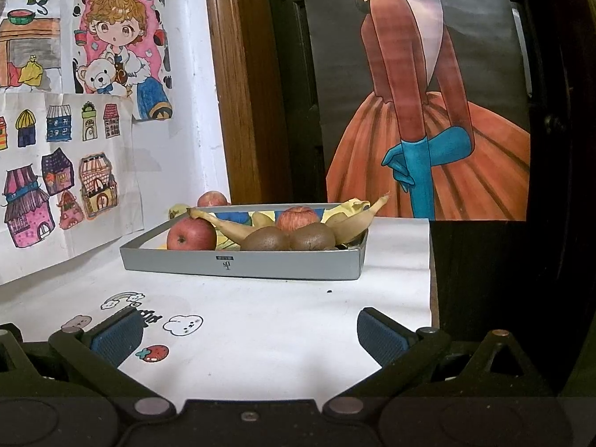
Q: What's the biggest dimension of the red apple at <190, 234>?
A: 68 millimetres
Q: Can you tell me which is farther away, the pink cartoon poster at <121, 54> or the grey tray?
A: the pink cartoon poster
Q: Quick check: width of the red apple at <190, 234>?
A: 43 millimetres
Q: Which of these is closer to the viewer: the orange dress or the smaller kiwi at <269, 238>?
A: the smaller kiwi
